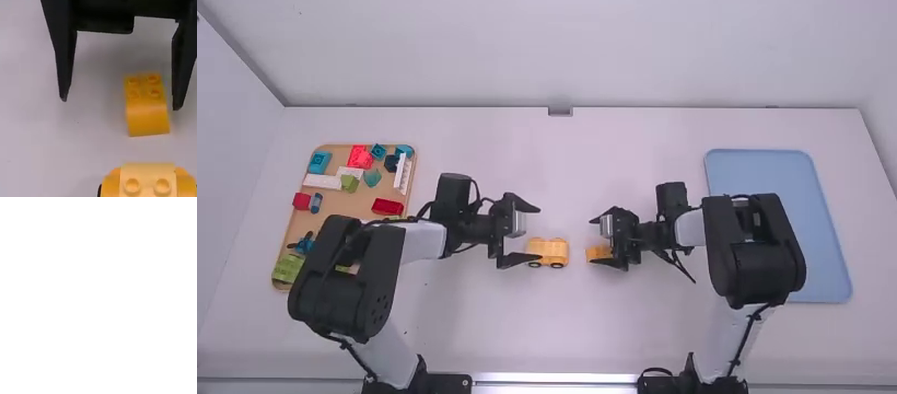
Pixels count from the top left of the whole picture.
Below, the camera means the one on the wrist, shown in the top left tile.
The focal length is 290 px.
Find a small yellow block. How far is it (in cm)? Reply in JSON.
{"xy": [146, 113], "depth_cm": 22.0}
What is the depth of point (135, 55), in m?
0.298
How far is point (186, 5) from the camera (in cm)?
20.8
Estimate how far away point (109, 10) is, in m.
0.236
